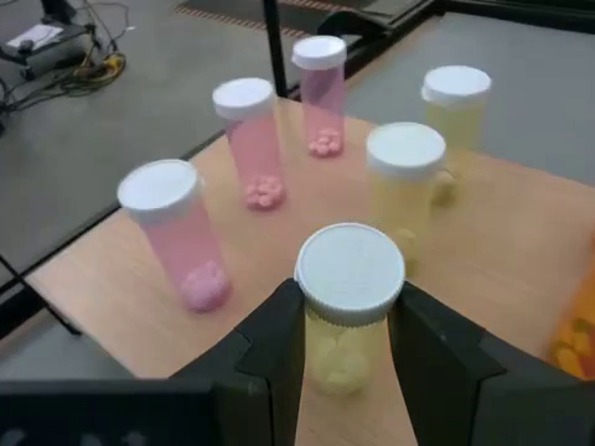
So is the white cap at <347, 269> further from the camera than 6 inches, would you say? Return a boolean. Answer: False
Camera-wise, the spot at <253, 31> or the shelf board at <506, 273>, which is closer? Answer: The shelf board at <506, 273>, by the look of it.
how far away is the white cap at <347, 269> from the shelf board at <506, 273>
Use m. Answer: The distance is about 0.086 metres.
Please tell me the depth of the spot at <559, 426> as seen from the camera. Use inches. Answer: About 1.6 inches from the camera.
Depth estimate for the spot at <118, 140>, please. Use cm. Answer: Around 192.2 centimetres.
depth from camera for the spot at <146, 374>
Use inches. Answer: Close to 4.9 inches.
